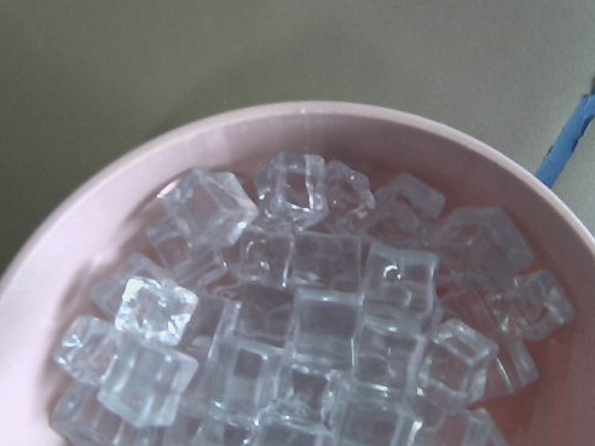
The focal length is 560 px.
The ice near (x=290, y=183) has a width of 2.5 cm.
